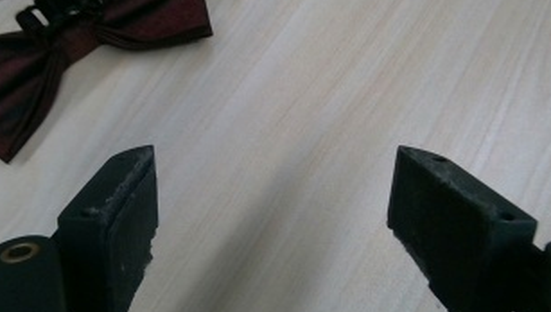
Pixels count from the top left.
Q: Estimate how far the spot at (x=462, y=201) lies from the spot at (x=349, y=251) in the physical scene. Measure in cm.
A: 8.7 centimetres
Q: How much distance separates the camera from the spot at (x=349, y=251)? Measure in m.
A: 0.159 metres
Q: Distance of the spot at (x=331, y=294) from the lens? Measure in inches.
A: 6.1 inches
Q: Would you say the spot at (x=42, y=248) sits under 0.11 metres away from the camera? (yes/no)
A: yes
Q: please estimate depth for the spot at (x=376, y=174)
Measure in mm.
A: 170 millimetres
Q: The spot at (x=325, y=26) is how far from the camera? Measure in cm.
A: 18.8 centimetres
